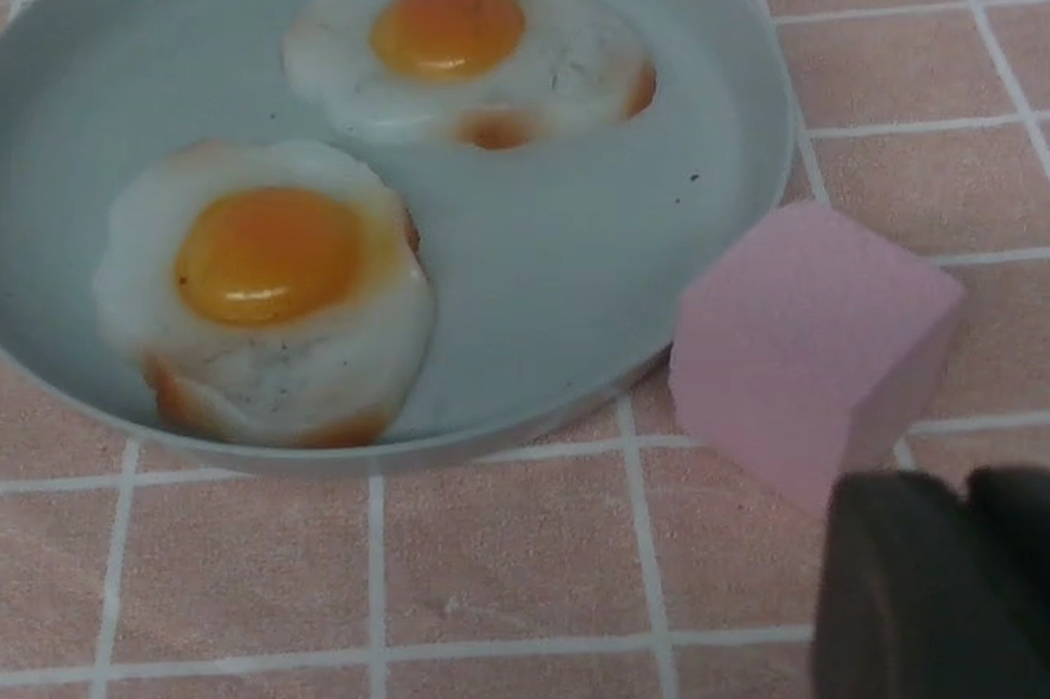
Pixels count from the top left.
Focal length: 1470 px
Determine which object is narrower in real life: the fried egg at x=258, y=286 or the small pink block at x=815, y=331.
the small pink block
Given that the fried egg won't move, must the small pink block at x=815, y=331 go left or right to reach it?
left
